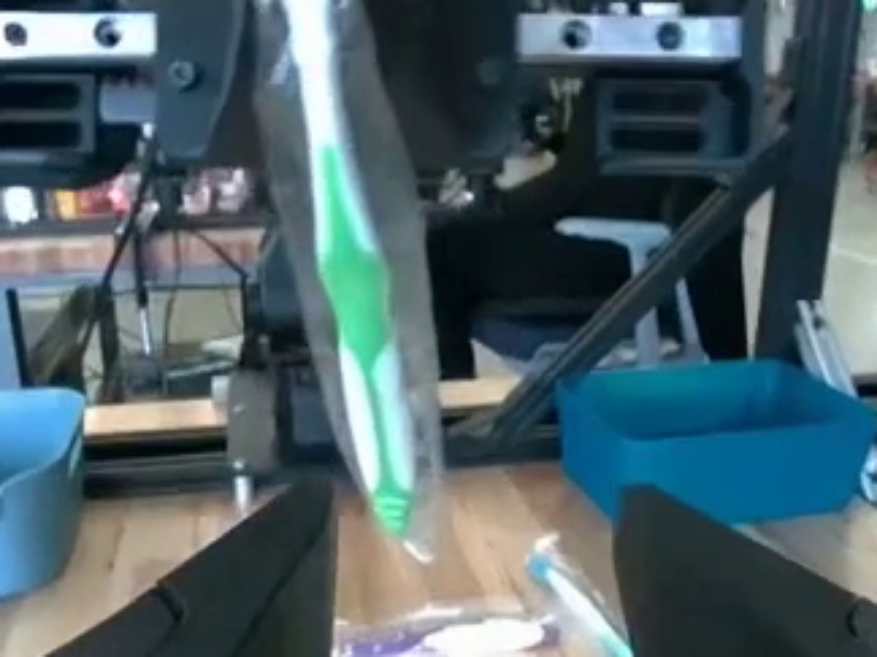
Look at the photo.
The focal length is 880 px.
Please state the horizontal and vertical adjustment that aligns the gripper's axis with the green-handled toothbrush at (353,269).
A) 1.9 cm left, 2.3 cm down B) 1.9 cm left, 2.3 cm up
B)
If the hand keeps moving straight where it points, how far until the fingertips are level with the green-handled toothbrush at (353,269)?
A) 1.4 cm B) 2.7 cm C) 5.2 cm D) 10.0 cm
C)
